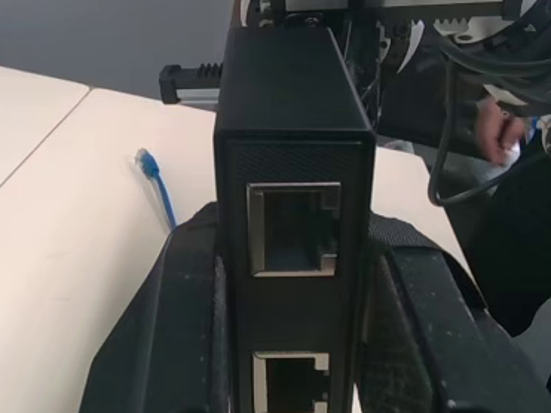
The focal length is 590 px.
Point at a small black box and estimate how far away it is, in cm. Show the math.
Location: (293, 137)
Edge pixels: (222, 236), (366, 236)
Apparent size = 366 − 222 = 144 px
True size ≈ 1.9 cm
Depth = focal length × true size / apparent size = 590 × 1.9 / 144 = 7.8 cm
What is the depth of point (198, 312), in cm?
6.8
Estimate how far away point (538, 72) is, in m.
0.27
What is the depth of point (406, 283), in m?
0.07
